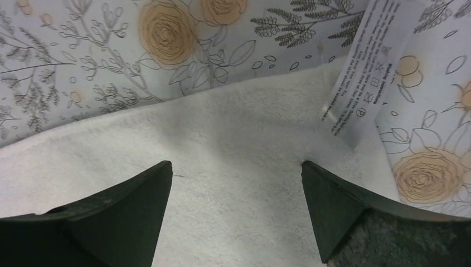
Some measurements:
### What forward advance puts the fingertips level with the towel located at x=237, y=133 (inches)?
Along the gripper's pointing direction, the towel located at x=237, y=133 lies ahead of the fingertips by 1.0 inches.

